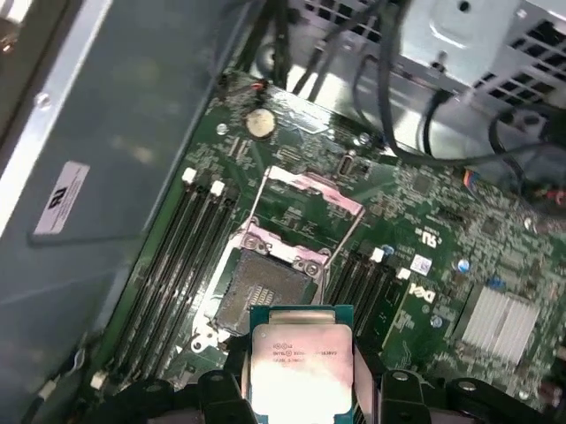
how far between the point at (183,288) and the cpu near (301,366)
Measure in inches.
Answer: 5
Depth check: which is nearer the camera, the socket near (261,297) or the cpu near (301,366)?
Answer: cpu
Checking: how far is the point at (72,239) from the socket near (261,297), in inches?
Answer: 5
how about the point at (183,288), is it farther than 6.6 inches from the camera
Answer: yes
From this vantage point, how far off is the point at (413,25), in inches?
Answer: 7
